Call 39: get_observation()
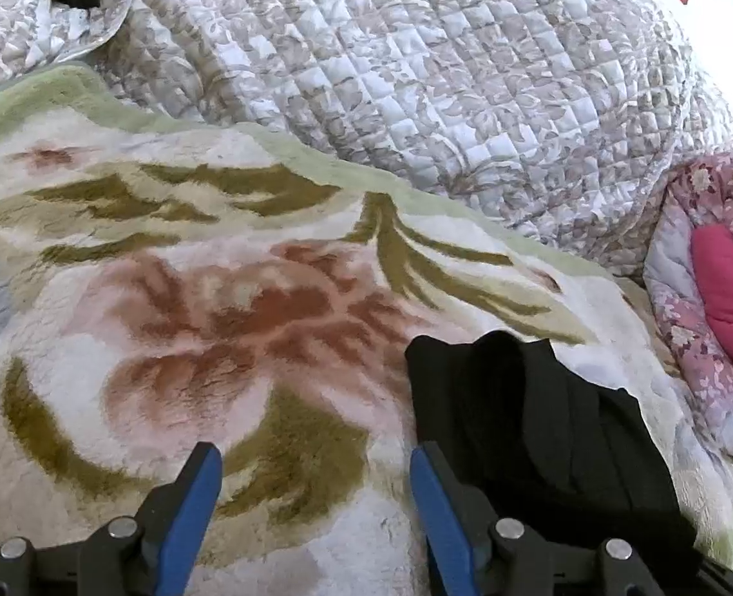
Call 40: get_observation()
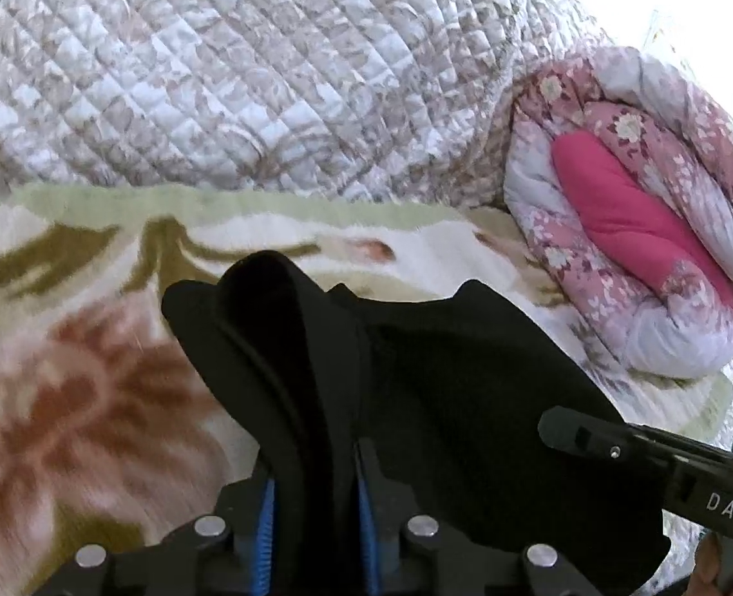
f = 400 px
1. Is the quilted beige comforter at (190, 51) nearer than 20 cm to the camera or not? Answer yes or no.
No
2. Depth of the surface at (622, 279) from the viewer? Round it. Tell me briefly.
The camera is 46 cm from the surface at (622, 279).
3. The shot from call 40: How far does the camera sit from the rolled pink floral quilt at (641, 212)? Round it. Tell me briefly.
Depth: 42 cm.
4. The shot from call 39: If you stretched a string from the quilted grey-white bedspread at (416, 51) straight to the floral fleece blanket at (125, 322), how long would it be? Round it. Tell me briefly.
My estimate is 44 cm.
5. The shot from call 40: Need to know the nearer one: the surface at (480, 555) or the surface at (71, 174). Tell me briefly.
Going with the surface at (480, 555).
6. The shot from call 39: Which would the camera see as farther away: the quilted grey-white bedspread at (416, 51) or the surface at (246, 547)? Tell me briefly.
The quilted grey-white bedspread at (416, 51) is the farther one.
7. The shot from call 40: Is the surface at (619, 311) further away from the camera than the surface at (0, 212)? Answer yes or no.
Yes
